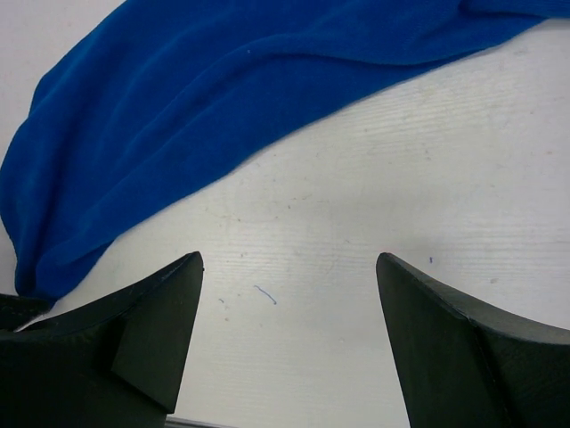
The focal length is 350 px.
- Find out if point (502, 170) is farther than 23 in from the camera
[A] Yes
[B] No
- B
- Give an estimate of the distance between point (502, 170) and point (455, 291).
[A] 6.6 in
[B] 3.4 in
[C] 12.7 in
- A
- depth from camera for point (440, 37)
[A] 8.3 in
[B] 13.5 in
- A
- If I'm looking through this camera, how far away is point (280, 327)?
[A] 25.6 in
[B] 11.8 in
- B
- Tell me which of point (455, 291) and point (379, 278) sits nearer to the lens.
[A] point (379, 278)
[B] point (455, 291)
- B
- what depth is point (166, 103) at
[A] 7.8 in
[B] 11.5 in
- B
